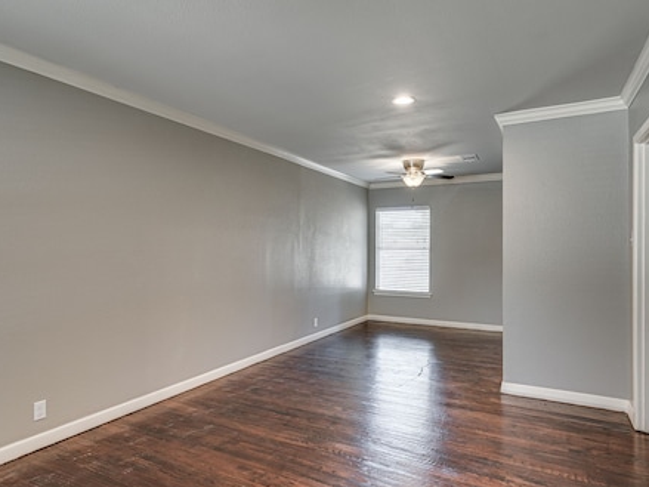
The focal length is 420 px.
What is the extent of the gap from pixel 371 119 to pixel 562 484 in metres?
3.11

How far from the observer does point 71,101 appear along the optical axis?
3.03m

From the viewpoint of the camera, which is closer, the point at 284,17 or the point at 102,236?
the point at 284,17

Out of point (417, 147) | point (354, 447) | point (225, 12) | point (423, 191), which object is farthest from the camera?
point (423, 191)

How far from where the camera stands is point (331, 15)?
220 cm

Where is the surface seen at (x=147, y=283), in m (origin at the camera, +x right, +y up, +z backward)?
(-1.50, -0.34, -3.57)

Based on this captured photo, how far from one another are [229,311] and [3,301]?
2155mm

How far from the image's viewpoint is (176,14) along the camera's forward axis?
86.0 inches

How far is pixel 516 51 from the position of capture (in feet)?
8.50

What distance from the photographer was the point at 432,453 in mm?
2790

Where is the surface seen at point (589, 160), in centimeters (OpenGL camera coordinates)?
(221, 69, -354)

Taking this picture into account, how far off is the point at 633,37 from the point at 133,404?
429 cm

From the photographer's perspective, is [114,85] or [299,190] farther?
[299,190]

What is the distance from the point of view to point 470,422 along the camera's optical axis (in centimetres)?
329

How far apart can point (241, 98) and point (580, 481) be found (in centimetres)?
347

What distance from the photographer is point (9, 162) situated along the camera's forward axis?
2667mm

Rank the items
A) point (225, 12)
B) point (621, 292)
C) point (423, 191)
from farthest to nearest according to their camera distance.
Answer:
1. point (423, 191)
2. point (621, 292)
3. point (225, 12)

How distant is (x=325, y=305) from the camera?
6431mm

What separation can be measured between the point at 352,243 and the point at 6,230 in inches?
206

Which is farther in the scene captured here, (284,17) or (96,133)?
(96,133)

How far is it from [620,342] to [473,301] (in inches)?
139

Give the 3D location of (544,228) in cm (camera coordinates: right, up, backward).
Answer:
(193, 13, -371)

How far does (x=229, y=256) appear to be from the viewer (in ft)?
14.7
